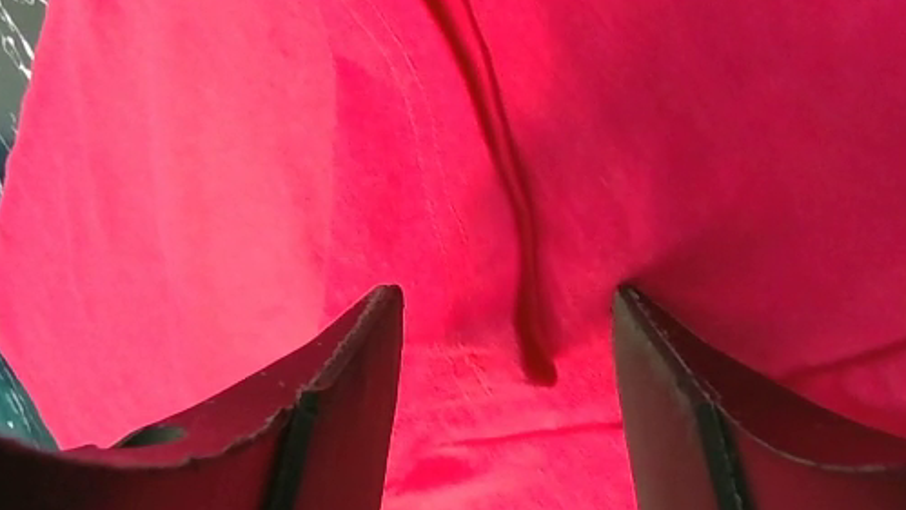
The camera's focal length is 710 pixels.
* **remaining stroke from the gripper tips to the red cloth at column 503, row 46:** 3.6 centimeters
